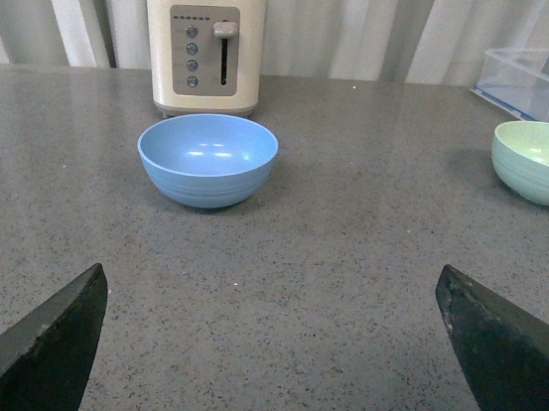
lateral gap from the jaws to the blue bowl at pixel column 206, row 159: 3cm to the left.
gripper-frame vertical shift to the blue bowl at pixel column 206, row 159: 12cm down.
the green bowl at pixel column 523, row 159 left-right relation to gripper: Right.
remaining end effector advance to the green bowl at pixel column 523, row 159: 28cm.
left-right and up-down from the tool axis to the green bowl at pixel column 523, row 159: 28cm to the right / 9cm down.
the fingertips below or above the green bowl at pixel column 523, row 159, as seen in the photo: Below.
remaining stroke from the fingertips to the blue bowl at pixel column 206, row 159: 33cm.
